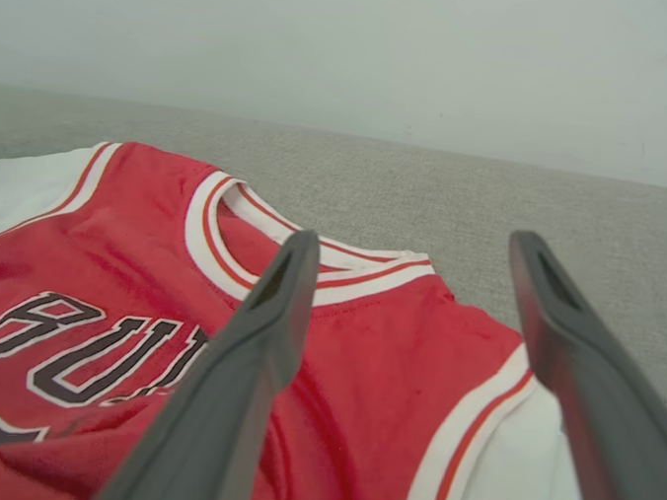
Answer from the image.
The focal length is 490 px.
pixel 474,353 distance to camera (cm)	21.6
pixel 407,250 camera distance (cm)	27.4
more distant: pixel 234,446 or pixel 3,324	pixel 3,324
